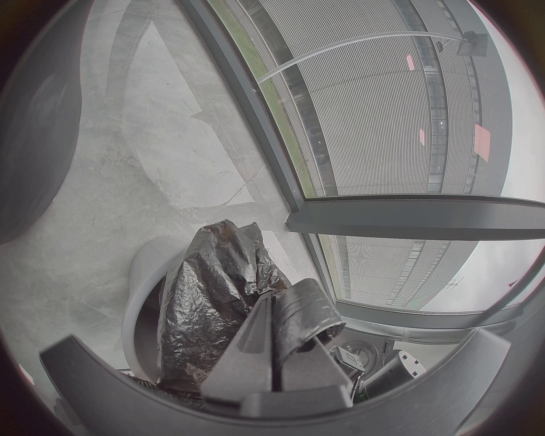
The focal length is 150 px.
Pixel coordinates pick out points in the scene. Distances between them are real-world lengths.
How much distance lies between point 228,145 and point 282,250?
0.474 metres

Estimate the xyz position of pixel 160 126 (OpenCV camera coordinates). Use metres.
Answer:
(-0.251, -0.205, 0.245)

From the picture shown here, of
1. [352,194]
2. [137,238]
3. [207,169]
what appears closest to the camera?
[137,238]

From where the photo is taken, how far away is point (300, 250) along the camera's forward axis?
77.0 cm

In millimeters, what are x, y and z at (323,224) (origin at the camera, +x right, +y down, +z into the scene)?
(190, 22, 528)

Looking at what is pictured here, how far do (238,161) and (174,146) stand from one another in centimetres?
19.5

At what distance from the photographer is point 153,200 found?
263 millimetres

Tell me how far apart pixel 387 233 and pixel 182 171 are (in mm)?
636

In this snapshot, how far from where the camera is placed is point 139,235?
0.794 feet

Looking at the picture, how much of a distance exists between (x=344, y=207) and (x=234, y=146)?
0.441 meters

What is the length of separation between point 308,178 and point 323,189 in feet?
0.241

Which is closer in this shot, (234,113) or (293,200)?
(234,113)

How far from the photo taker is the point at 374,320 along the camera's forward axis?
1098 mm

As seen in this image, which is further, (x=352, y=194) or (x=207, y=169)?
(x=352, y=194)

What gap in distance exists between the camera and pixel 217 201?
385mm

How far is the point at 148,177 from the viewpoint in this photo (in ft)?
0.817

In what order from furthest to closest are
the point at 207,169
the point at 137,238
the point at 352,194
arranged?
the point at 352,194 > the point at 207,169 > the point at 137,238

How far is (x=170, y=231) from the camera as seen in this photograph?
29.7 cm

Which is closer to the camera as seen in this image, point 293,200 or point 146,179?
point 146,179

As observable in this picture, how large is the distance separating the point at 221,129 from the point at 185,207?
24.8cm

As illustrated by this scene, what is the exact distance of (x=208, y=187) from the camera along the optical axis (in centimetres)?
36.3

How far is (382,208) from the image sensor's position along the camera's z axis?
1.454 ft

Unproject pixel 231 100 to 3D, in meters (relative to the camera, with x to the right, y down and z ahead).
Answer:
(-0.132, -0.376, 0.383)
